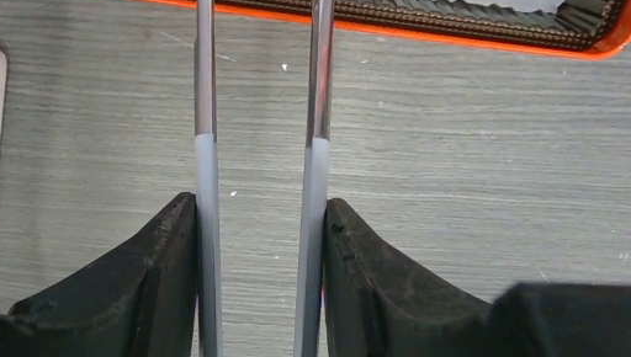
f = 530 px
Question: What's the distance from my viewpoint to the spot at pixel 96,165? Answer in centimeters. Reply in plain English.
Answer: The distance from the camera to the spot at pixel 96,165 is 26.8 centimeters.

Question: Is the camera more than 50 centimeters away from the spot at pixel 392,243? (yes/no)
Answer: No

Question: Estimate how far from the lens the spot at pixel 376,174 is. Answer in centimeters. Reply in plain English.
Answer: The camera sees the spot at pixel 376,174 at a depth of 27.6 centimeters.

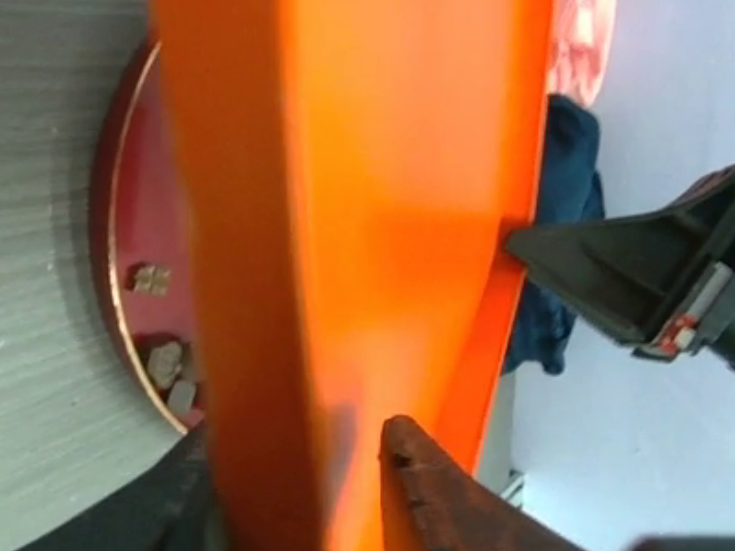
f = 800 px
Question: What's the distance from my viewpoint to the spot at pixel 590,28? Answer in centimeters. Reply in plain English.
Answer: The distance from the camera to the spot at pixel 590,28 is 77.4 centimeters.

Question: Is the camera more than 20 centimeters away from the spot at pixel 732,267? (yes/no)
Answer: Yes

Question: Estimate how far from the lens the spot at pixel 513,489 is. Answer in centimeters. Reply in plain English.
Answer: The camera sees the spot at pixel 513,489 at a depth of 97.2 centimeters.

